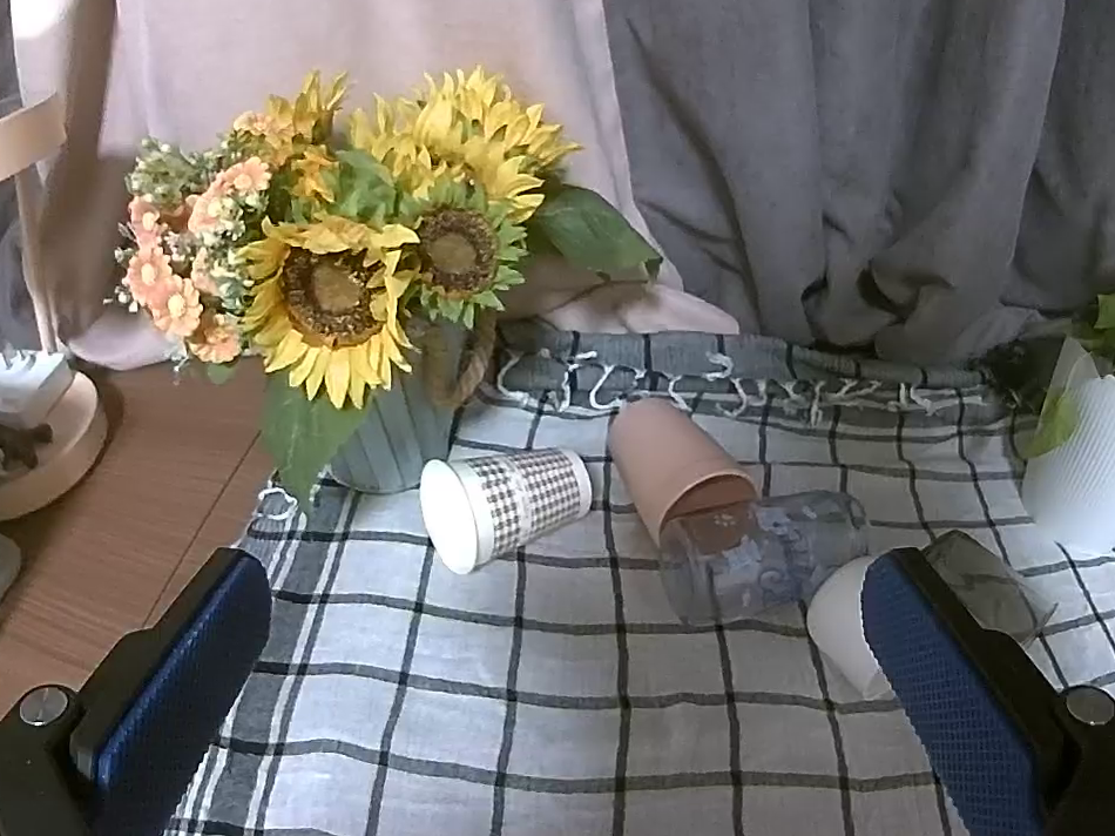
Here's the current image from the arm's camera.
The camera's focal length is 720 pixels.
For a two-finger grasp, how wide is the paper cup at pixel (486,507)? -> 2.3 in.
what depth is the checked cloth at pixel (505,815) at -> 11.9 in.
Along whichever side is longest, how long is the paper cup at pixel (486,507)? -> 4.2 in.
